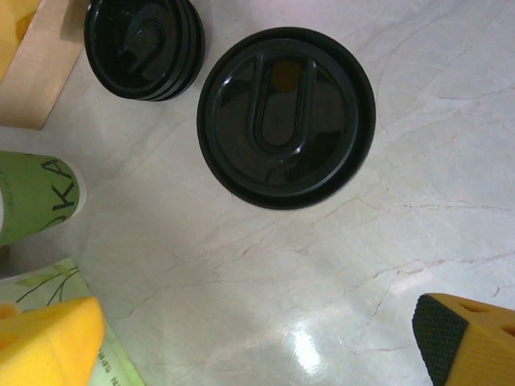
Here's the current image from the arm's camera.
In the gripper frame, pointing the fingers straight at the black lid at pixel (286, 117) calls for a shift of 13 mm right and 40 mm up.
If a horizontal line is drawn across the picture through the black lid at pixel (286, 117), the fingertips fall below it.
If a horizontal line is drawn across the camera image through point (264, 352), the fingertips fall above it.
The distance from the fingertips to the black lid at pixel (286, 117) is 88 mm.
